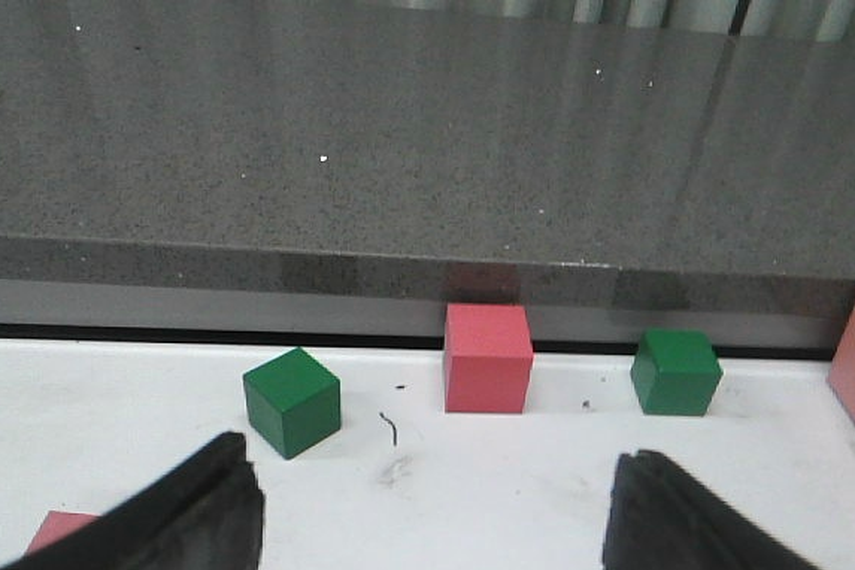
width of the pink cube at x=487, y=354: 2.5 in
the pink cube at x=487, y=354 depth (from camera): 20.2 in
